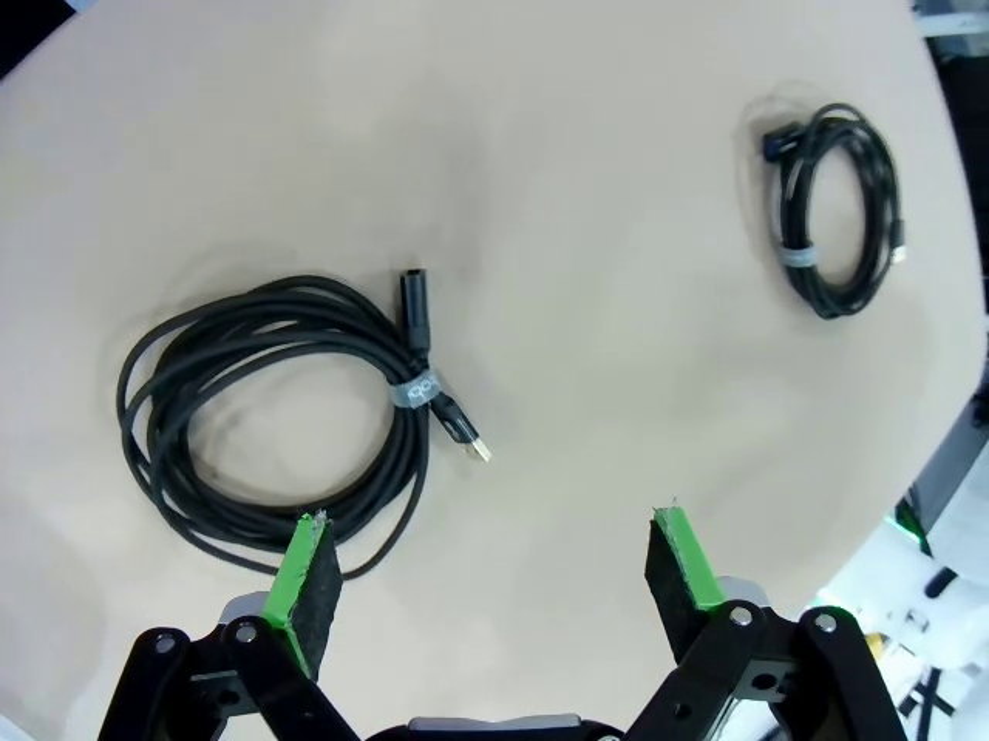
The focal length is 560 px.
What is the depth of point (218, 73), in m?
0.180
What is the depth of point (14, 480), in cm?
18.6
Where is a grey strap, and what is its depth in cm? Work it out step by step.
Pixel: (411, 389)
Edge pixels: (392, 402), (437, 381)
Size in pixels = √((437 - 392)² + (402 - 381)²) = 50 px
True size ≈ 2.0 cm
Depth = focal length · true size / size in pixels = 560 · 2.0 / 50 = 22.4 cm
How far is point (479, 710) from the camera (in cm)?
30.8
